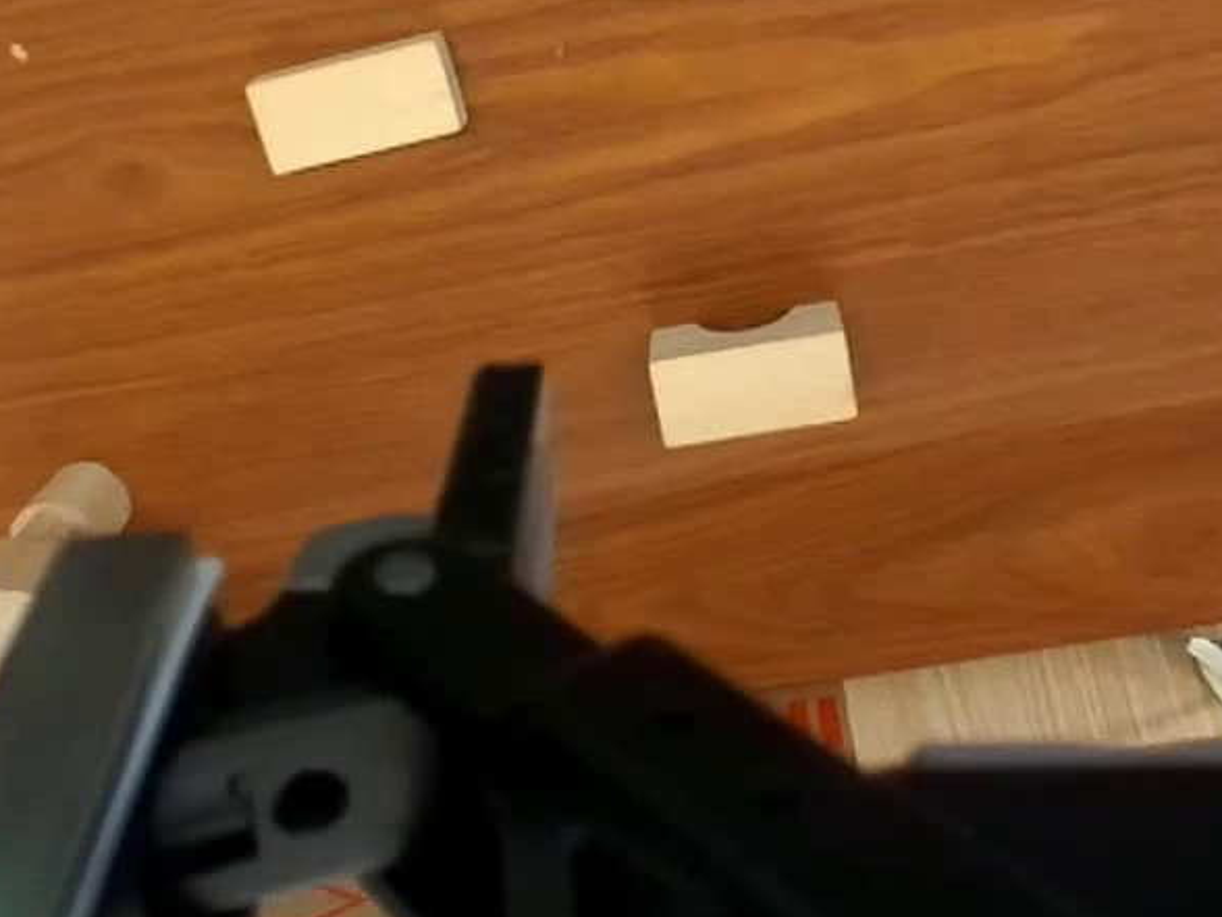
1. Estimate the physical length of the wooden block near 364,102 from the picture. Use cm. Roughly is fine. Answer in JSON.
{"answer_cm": 6}
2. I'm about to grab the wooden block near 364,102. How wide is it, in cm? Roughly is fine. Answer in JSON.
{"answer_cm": 3}
